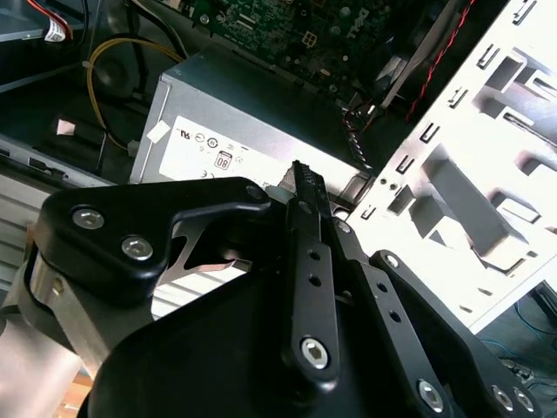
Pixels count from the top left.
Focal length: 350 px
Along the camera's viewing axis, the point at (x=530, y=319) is 159.2cm out.
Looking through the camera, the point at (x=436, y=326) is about 9.7cm away.
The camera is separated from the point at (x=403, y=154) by 19.7cm.
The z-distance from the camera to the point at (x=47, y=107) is 27.2cm.
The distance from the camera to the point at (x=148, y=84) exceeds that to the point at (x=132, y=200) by 25.4cm.
